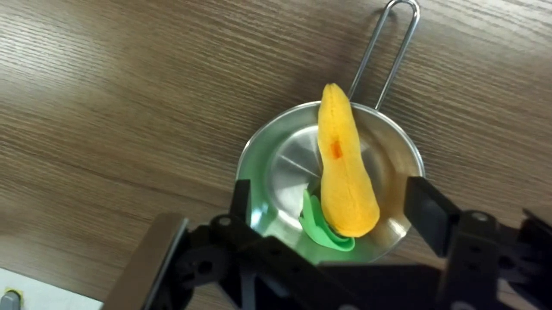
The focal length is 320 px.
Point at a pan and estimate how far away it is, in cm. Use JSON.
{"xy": [295, 170], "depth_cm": 25.1}
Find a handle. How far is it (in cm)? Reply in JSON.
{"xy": [368, 56], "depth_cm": 21.5}
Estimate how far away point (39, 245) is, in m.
0.320
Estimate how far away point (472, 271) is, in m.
0.080
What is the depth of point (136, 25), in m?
0.233
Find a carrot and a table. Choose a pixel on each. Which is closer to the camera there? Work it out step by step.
Carrot: pixel (347, 189), depth ≈ 19.7 cm
Table: pixel (130, 107), depth ≈ 25.8 cm
Comparison: 19.7 < 25.8
Closer: carrot
